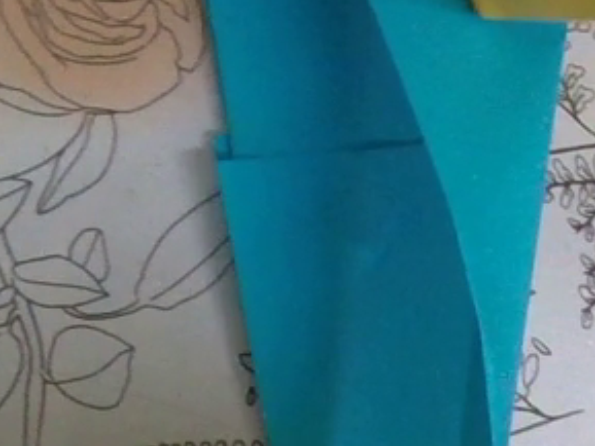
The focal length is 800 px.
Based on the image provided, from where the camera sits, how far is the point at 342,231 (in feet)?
0.317

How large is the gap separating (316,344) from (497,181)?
3.1cm

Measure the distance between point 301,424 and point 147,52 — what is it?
48 mm

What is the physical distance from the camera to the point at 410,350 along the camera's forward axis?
0.308 feet

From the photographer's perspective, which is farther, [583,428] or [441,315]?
[583,428]

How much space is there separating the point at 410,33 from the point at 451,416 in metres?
0.047

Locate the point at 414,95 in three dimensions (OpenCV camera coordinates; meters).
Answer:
(0.014, -0.015, 0.098)

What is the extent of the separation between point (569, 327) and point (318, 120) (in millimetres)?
51

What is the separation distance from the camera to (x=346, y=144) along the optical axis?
9.8 cm

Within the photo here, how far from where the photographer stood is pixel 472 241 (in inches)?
3.81

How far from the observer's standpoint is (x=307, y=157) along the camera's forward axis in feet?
0.324

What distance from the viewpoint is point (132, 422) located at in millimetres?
90

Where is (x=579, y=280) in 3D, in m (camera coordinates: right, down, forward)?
(0.044, 0.009, 0.120)

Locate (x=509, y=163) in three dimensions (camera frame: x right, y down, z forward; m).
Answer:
(0.027, -0.008, 0.101)

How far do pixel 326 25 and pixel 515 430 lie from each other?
0.061 meters

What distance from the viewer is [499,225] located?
0.100m

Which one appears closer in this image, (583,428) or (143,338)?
(143,338)

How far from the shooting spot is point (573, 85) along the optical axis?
0.419ft

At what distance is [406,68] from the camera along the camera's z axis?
0.099 metres

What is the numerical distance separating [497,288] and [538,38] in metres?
0.033
